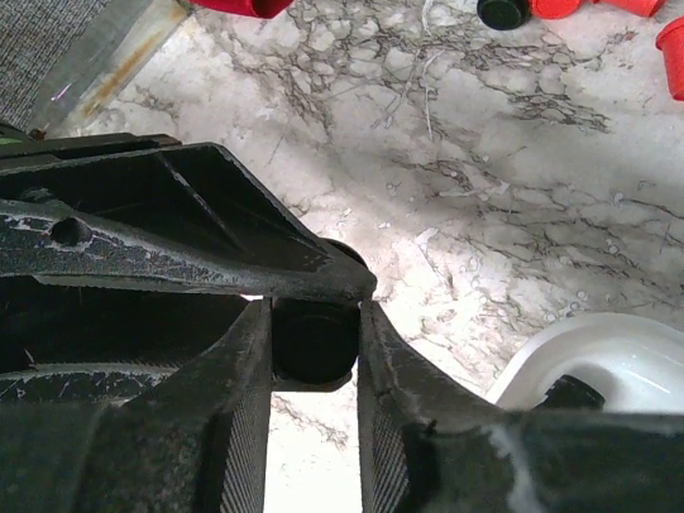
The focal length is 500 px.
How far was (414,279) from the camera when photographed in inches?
13.54

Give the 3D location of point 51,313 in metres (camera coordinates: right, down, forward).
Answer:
(-0.092, 0.018, 0.153)

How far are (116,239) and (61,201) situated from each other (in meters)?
0.03

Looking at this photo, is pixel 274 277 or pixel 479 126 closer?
pixel 274 277

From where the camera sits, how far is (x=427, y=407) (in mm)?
73

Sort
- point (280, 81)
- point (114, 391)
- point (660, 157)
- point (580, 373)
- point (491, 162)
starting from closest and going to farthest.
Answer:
point (114, 391) → point (580, 373) → point (660, 157) → point (491, 162) → point (280, 81)

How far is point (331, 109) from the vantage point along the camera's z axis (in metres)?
0.42

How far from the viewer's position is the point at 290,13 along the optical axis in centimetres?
47.9

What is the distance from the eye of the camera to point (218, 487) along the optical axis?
0.215 feet

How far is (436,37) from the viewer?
1.296 feet

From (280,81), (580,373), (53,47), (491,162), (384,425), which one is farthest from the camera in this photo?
(53,47)

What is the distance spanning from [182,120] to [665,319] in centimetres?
44.6

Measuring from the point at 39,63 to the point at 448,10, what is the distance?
516mm

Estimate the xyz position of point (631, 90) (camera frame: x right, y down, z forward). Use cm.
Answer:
(18.3, -10.5, 31.8)

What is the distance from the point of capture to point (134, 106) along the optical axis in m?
0.55

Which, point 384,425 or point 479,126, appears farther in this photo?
point 479,126

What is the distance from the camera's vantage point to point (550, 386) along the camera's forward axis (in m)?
0.27

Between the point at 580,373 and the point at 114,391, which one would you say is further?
the point at 580,373

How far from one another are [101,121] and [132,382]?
0.52 metres

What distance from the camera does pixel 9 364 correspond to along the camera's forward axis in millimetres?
136

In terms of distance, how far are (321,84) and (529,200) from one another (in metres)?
0.21

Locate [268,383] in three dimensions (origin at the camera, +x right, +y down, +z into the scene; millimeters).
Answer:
(-18, 32, 124)
